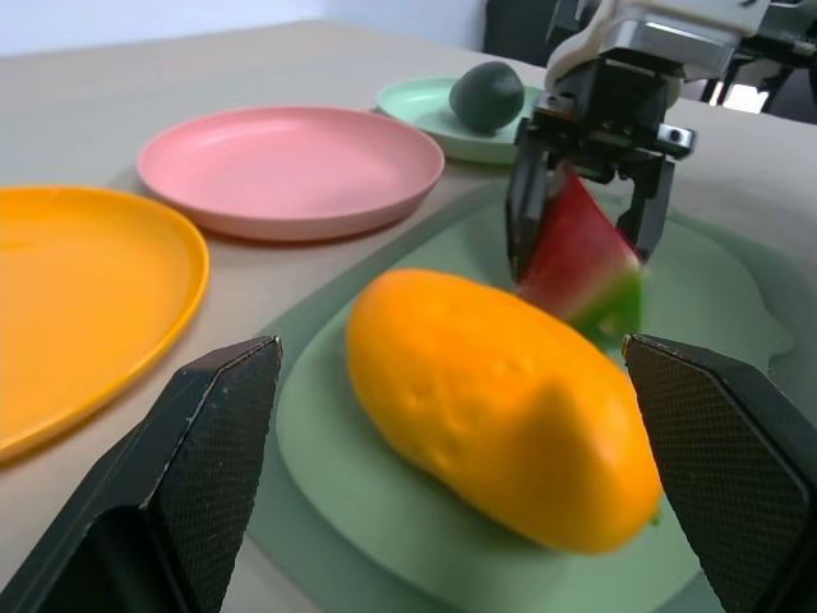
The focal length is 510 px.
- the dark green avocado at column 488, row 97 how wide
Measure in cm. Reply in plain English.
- Approximately 5.6 cm.
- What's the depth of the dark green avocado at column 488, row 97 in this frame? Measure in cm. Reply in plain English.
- Roughly 38.7 cm.
